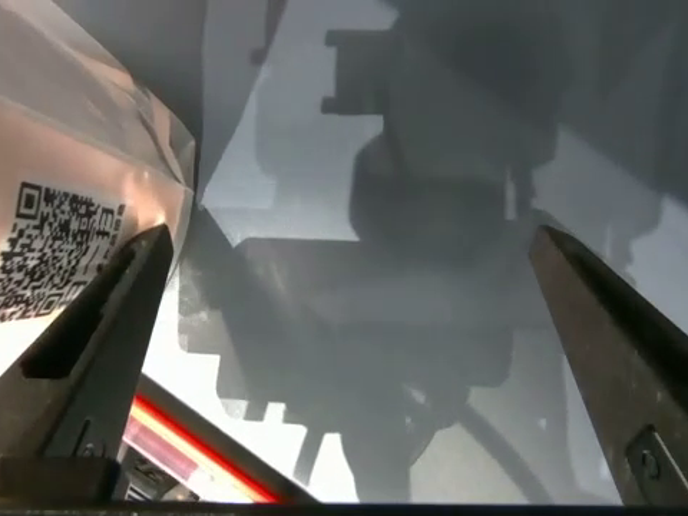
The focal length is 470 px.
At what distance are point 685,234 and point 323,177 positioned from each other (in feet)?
0.355

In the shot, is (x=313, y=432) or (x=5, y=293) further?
(x=313, y=432)

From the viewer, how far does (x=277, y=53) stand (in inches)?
5.62

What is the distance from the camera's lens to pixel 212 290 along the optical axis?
0.487 feet

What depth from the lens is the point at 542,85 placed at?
0.141m

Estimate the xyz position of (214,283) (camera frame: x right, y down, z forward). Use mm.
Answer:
(-42, 8, 148)

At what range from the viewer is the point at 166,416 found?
15.2 centimetres

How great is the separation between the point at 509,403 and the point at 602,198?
0.067 m

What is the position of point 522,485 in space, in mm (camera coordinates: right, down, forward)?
(55, 70, 148)

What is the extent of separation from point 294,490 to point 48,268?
0.340 ft

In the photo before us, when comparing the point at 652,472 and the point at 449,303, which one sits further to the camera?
the point at 449,303

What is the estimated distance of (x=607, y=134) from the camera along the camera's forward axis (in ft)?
0.466

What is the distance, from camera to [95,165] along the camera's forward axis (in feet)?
0.323

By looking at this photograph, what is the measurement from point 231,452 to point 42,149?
0.110 meters

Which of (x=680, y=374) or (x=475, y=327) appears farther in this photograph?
(x=475, y=327)

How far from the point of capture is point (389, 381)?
0.146 meters

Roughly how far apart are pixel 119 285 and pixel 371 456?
3.74 inches

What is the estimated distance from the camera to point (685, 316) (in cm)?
14.5

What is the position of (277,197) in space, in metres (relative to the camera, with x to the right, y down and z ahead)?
(-0.021, -0.019, 0.145)

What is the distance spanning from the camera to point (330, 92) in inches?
5.63

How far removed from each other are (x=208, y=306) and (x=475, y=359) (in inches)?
3.35
